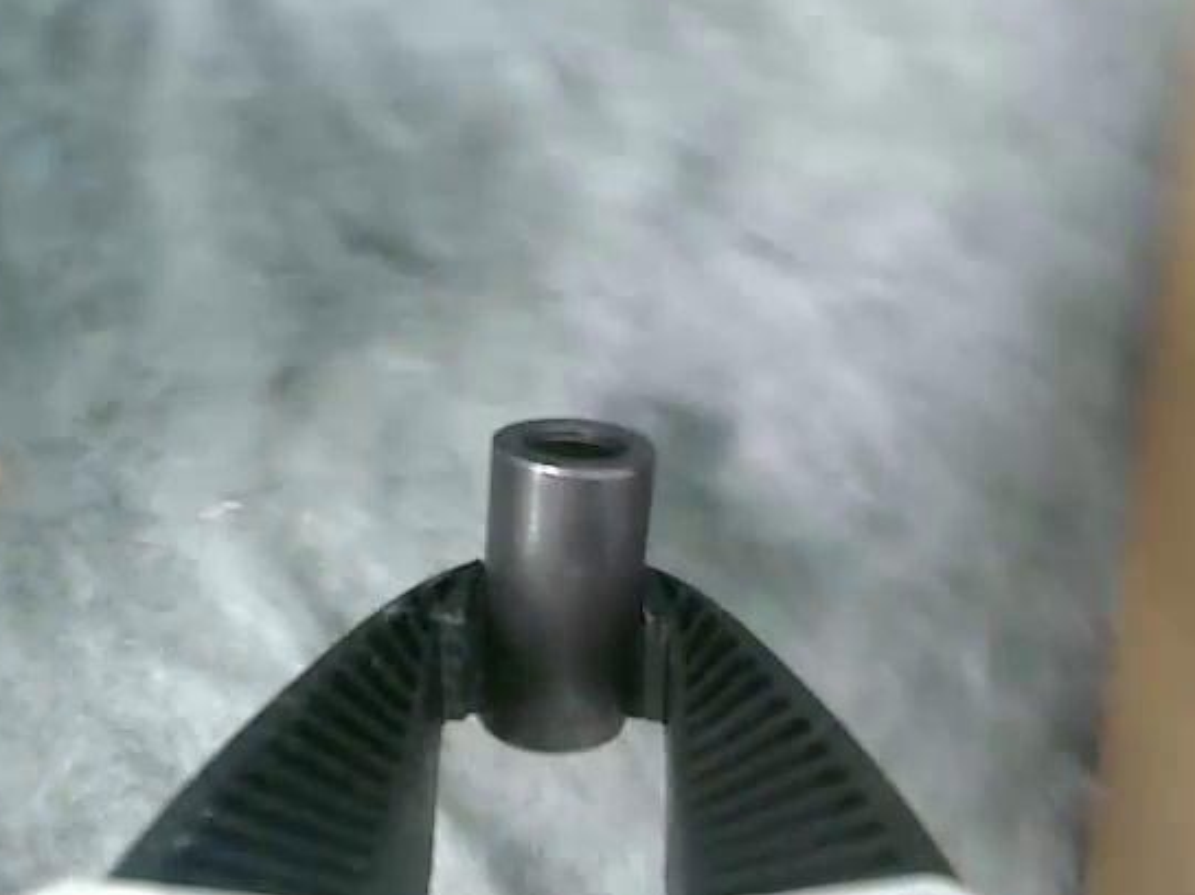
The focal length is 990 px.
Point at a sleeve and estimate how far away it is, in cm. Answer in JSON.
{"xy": [571, 536], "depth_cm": 11.3}
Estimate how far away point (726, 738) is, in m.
0.10
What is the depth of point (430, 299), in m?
0.15
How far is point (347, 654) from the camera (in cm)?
11.0
